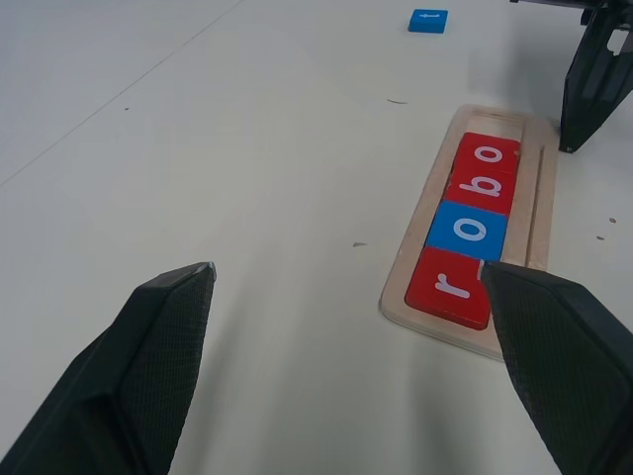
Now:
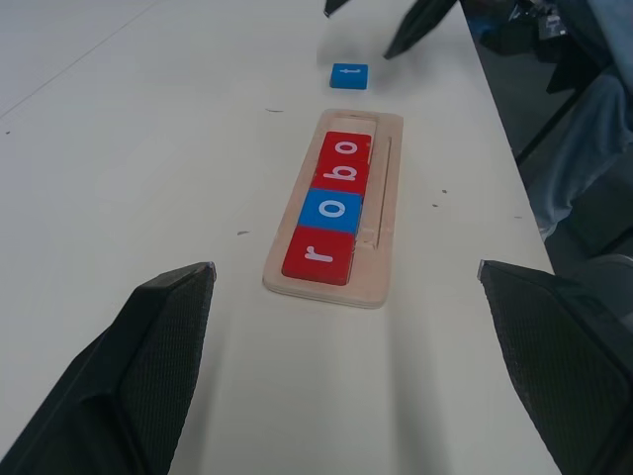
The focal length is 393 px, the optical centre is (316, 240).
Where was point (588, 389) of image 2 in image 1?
on the gripper
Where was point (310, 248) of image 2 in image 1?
[441, 277]
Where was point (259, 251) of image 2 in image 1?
[376, 269]
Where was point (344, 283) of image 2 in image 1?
[482, 327]
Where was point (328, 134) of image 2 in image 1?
[466, 135]
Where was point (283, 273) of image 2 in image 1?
[406, 302]
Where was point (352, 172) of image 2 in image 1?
[495, 186]
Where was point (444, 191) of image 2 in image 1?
[612, 220]
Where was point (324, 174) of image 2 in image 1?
[461, 185]
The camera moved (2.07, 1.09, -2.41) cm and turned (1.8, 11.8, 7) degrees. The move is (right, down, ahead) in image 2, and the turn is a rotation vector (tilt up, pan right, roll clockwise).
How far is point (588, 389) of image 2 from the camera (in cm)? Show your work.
In image 1: it moves with the camera, so can't triangulate
Depth by eye ≈ 6.4 cm
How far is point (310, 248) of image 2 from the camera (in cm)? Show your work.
In image 1: (441, 277)
Lens distortion: small
Corrected for the turn = (441, 277) rotated by (-1.8, -11.8, -7) degrees = (361, 278)
Shift in x = 361 - 310 = 51 px
Pixels from centre = 361 - 316 = 45 px
Depth = (focal length * move right - pixels from centre * move ahead) / shift = (393 * 2.07 - 45 * (-2.41)) / 51 = (813.51 - (-108.45)) / 51 = 921.96 / 51 = 18.1 cm
